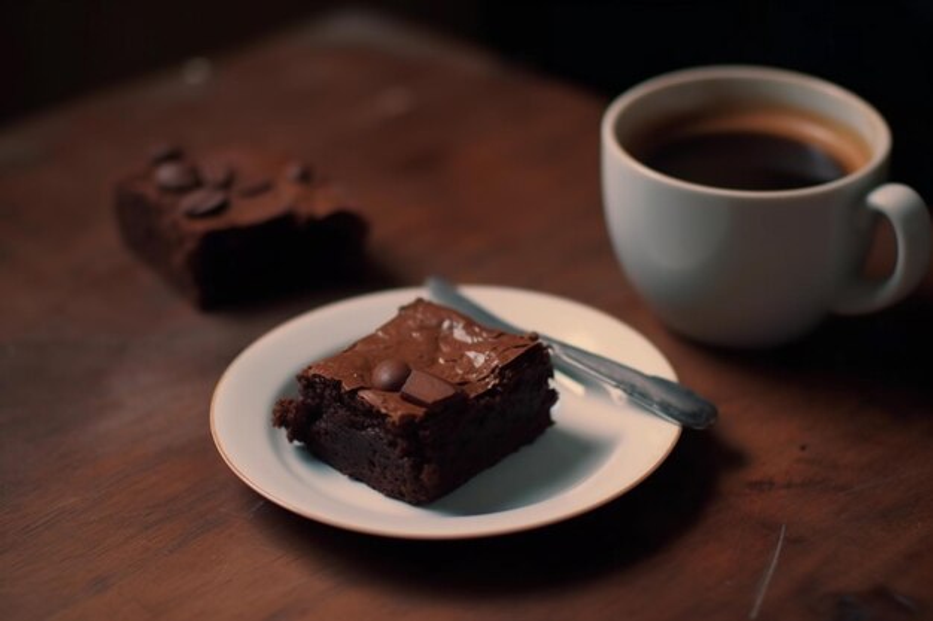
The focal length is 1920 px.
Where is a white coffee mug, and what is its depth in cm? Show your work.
Pixel: (756, 230)
Endpoints: (604, 173), (926, 268)
Apparent span = √((926 − 604)² + (268 − 173)²) = 336 px
Actual span ≈ 11.9 cm
Distance from the camera = focal length × actual span / apparent span = 1920 × 11.9 / 336 = 68.0 cm
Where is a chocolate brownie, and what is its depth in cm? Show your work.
Pixel: (422, 401)
Endpoints: (276, 425), (550, 377)
Apparent span = √((550 − 276)² + (425 − 377)²) = 278 px
Actual span ≈ 9.1 cm
Distance from the camera = focal length × actual span / apparent span = 1920 × 9.1 / 278 = 62.8 cm
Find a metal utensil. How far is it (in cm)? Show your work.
Pixel: (595, 365)
Endpoints: (425, 285), (714, 422)
Apparent span = √((714 − 425)² + (422 − 285)²) = 320 px
Actual span ≈ 10.8 cm
Distance from the camera = focal length × actual span / apparent span = 1920 × 10.8 / 320 = 64.8 cm
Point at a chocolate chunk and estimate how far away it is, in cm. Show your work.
Pixel: (427, 389)
Endpoints: (401, 387), (456, 390)
Apparent span = √((456 − 401)² + (390 − 387)²) = 55 px
Actual span ≈ 1.8 cm
Distance from the camera = focal length × actual span / apparent span = 1920 × 1.8 / 55 = 62.8 cm
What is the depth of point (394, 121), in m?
0.894
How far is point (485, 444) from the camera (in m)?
0.633
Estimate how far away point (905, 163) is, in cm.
86.3
